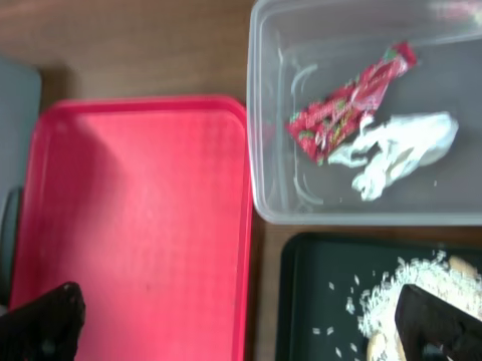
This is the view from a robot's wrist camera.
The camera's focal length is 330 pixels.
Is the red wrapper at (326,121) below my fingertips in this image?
no

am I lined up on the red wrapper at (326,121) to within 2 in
no

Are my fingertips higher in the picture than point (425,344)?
yes

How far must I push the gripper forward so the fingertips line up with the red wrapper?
around 9.6 in

